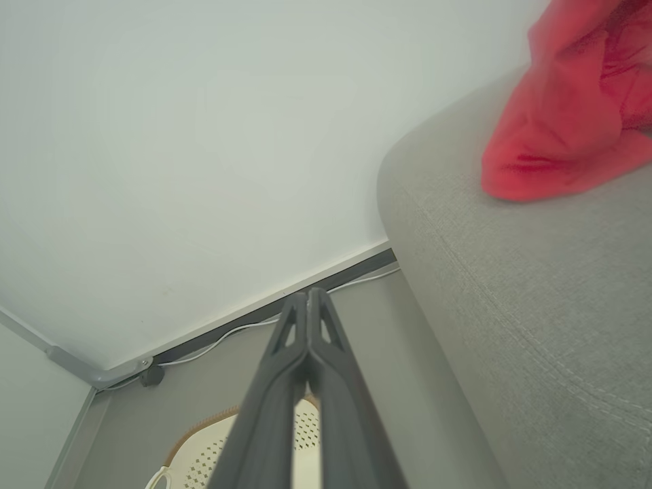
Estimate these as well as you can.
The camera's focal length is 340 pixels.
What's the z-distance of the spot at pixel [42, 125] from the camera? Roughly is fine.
Looks like 24 inches.
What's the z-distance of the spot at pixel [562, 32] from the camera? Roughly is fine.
Looks like 9 inches.
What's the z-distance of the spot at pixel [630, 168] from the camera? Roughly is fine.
Looks like 10 inches.
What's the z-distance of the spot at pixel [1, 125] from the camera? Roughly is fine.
Looks like 24 inches.
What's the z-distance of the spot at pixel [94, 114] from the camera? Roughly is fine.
Looks like 24 inches.
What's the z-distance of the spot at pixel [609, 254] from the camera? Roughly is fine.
Looks like 9 inches.
